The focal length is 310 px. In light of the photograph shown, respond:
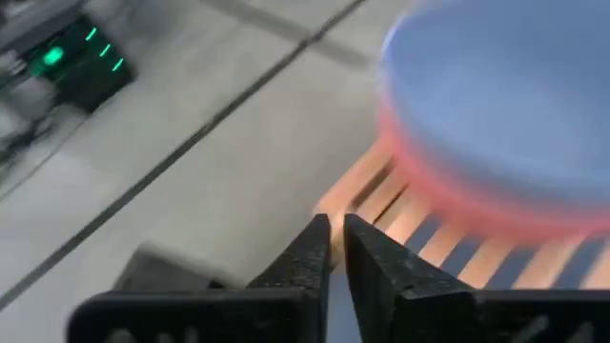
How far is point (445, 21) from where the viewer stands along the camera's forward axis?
0.649 ft

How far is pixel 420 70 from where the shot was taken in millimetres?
200

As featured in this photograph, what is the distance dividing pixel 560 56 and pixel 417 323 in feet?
0.749

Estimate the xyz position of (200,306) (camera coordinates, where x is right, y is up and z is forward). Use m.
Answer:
(-0.012, -0.015, 0.035)

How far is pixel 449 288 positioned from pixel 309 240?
3.6 cm

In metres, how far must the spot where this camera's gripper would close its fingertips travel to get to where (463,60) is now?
0.168

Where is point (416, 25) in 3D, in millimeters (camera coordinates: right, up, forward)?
(68, 93, 191)

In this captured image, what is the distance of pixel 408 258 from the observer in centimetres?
7.2

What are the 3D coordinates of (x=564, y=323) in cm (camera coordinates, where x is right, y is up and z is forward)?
(3.0, -1.8, 3.6)

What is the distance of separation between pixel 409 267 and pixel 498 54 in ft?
0.667

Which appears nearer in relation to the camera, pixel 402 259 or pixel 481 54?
pixel 402 259

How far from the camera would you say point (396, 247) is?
0.078m

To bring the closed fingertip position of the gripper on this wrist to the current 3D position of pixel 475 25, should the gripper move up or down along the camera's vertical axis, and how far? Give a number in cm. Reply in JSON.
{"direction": "up", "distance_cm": 11.8}

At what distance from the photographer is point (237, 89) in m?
0.667

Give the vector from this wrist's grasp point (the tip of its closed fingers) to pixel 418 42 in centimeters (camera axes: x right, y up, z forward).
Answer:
(6.1, 10.3, 8.7)

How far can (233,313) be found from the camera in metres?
0.035

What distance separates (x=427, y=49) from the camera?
20.0 centimetres

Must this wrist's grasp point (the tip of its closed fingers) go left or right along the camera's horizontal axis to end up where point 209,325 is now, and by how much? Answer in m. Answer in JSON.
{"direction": "left", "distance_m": 0.022}

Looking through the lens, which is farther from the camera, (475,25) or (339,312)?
(339,312)

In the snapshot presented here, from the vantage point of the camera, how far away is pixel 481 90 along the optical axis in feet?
0.682

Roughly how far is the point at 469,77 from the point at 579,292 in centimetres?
20.7

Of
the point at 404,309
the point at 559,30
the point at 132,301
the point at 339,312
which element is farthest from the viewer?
the point at 339,312

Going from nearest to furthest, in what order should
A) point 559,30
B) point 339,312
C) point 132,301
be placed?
1. point 132,301
2. point 559,30
3. point 339,312

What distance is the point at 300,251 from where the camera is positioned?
2.99 inches

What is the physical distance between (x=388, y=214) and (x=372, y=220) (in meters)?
0.014
